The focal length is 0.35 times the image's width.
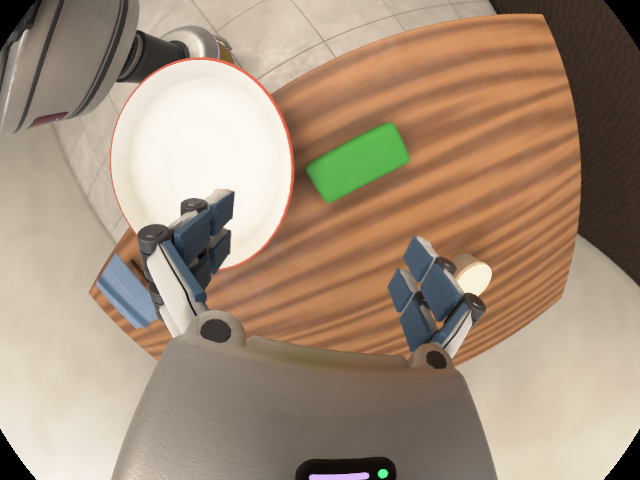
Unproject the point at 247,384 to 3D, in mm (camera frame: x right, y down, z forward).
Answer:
(-14, 29, 36)

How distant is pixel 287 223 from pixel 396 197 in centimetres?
16.9

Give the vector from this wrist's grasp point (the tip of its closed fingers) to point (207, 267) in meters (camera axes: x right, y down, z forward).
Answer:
(-0.061, 0.012, -0.037)

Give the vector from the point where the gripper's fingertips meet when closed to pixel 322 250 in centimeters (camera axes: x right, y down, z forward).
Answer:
(0.4, 1.4, 21.1)

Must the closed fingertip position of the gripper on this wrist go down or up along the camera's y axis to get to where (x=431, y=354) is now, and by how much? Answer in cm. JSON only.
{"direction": "down", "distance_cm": 3.1}

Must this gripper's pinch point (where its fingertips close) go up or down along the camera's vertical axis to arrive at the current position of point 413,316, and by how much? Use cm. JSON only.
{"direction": "down", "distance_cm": 4.3}

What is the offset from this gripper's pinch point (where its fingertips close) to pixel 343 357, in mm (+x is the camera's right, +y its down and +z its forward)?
(7, 28, -95)

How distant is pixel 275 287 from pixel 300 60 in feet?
3.318

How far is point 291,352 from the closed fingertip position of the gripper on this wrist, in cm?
10.1

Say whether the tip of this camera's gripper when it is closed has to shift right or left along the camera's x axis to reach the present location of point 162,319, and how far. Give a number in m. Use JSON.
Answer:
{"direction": "left", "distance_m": 0.077}

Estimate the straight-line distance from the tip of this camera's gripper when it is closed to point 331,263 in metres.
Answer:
0.226

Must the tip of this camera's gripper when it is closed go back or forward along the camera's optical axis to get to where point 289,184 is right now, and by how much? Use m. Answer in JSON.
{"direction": "forward", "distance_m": 0.101}

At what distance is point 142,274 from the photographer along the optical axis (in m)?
0.386

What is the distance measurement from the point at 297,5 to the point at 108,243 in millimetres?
2032

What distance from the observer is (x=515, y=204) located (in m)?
0.310

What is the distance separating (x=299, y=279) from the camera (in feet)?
1.274

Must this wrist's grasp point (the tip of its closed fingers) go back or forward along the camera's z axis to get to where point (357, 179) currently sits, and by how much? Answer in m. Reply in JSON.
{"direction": "forward", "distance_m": 0.125}

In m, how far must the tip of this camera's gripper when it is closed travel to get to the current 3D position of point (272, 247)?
0.223

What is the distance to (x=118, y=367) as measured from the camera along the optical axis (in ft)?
2.905

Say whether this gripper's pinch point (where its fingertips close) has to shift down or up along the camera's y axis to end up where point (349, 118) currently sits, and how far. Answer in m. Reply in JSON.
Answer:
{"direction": "up", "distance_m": 0.163}
